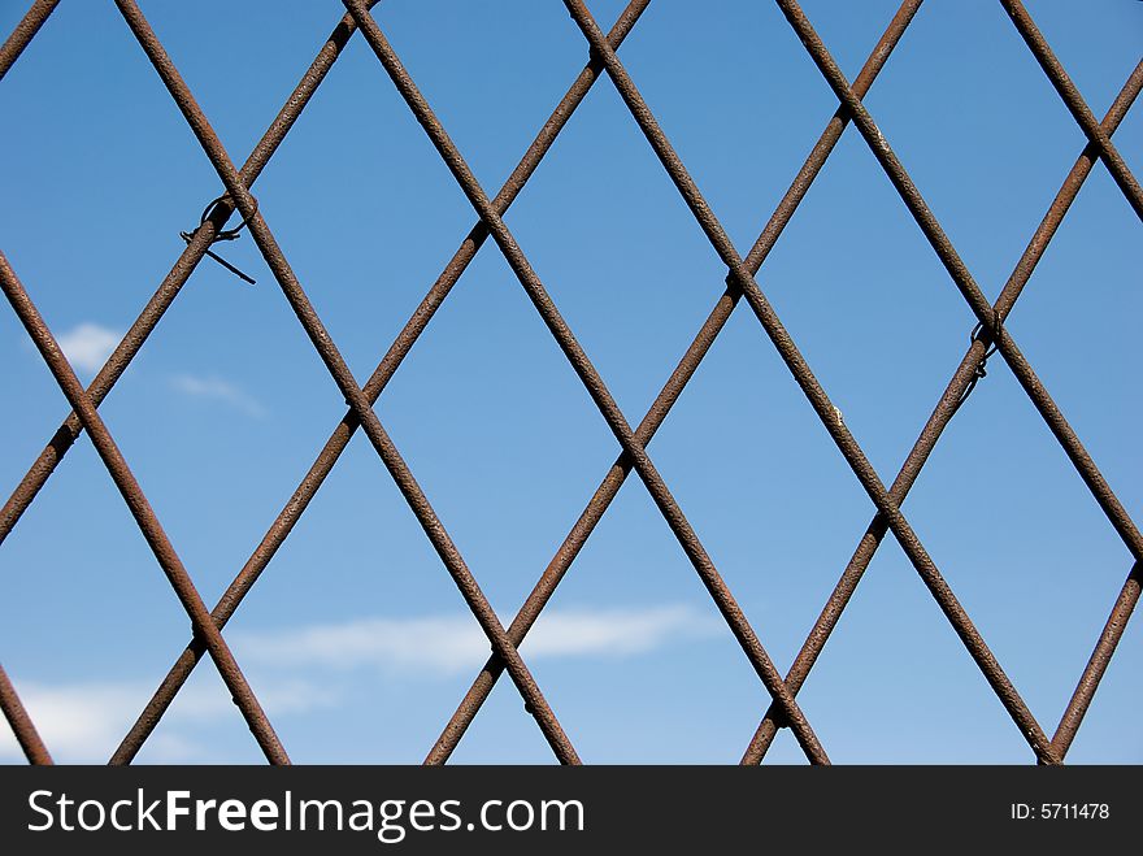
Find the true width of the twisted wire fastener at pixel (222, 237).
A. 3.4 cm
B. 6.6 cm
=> A
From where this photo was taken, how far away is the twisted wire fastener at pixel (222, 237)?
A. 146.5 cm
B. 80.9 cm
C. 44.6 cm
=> B
